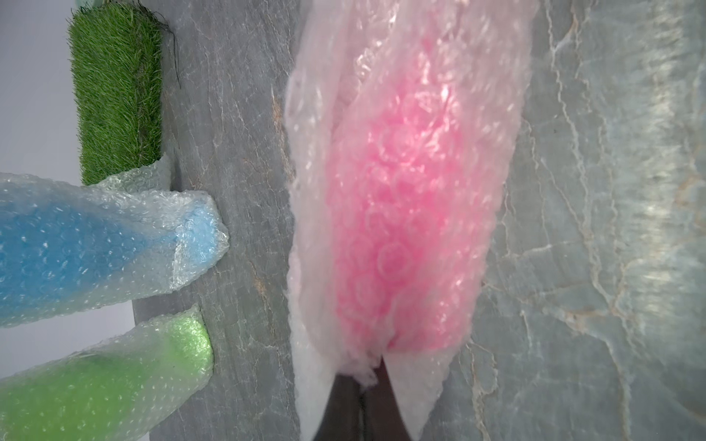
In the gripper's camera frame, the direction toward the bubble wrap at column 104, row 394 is down.
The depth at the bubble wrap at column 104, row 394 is 21.9 cm.
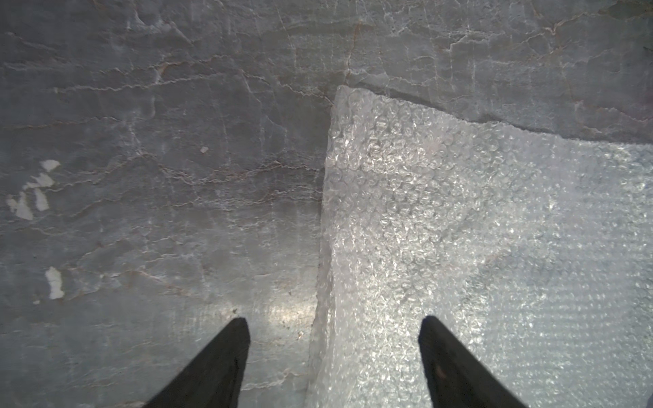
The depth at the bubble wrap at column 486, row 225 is 20.0 cm.
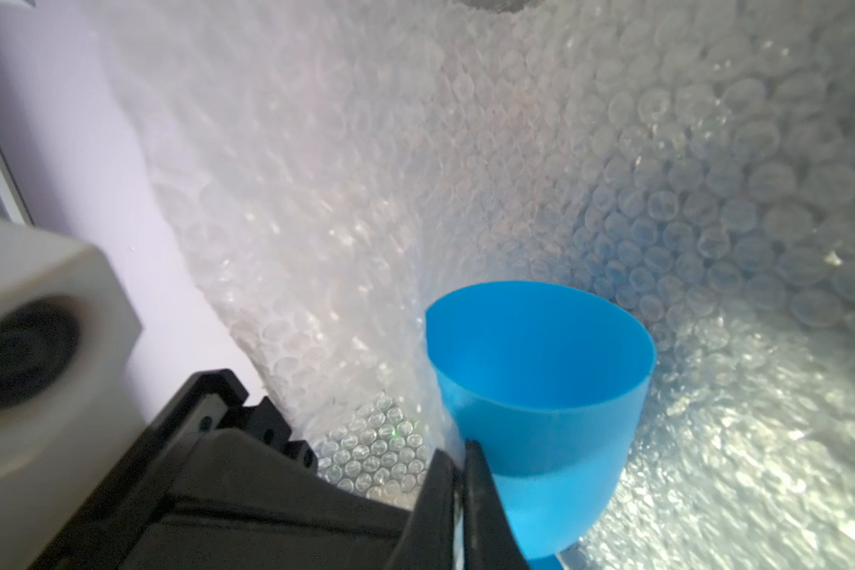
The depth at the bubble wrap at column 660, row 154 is 11.1 cm.
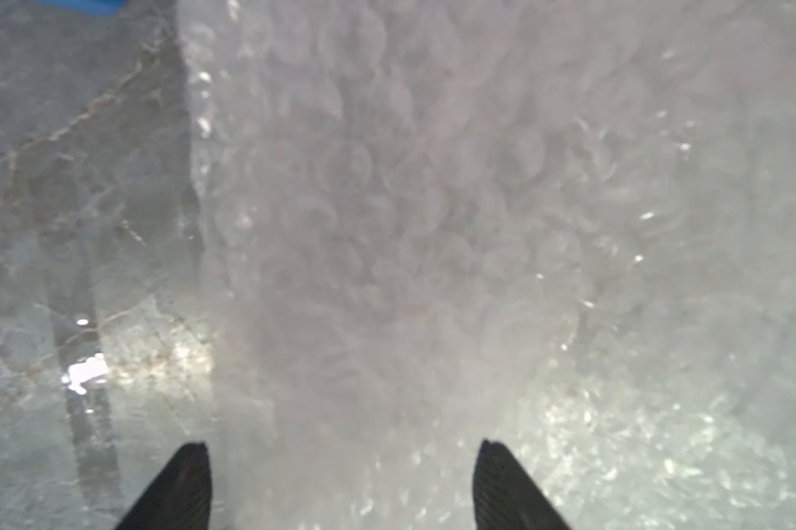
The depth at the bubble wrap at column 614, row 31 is 9.7 cm.
